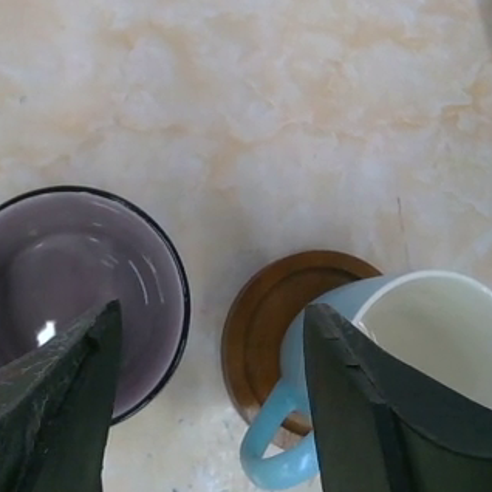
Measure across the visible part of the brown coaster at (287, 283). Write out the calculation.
Actual span ≈ 9.1 cm
Opposite edges: (224, 379), (336, 253)
Apparent span = sqrt((336 - 224)^2 + (379 - 253)^2) = 169 px
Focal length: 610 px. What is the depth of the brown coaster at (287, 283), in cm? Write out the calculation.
Depth = focal length * actual span / apparent span = 610 * 9.1 / 169 = 32.8 cm
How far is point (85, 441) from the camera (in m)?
0.110
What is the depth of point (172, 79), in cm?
33.5
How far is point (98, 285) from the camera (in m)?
0.299
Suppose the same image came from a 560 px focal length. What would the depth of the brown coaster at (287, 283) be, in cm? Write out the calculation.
Depth = focal length * actual span / apparent span = 560 * 9.1 / 169 = 30.2 cm
